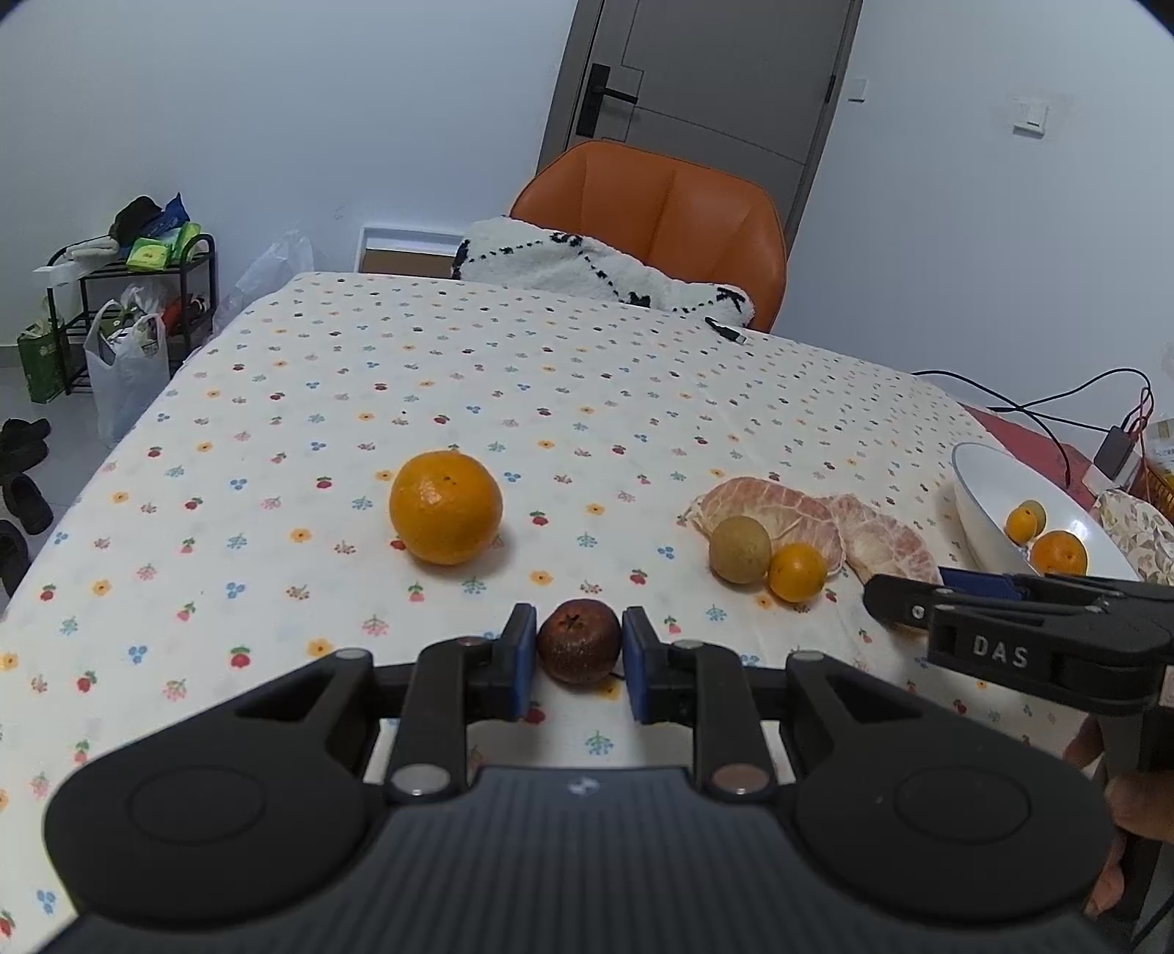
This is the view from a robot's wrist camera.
Do you think the small orange fruit at (x=446, y=501) is too wide for the gripper fingers if they open to 0.7 in? True or false?
True

Horizontal direction for moving the white plate at (x=992, y=481) to the small orange fruit at (x=446, y=501)? (left/right)
Left

Toward the small orange fruit at (x=446, y=501): does the white plate at (x=992, y=481) go closer to the camera or farther from the camera?
Closer

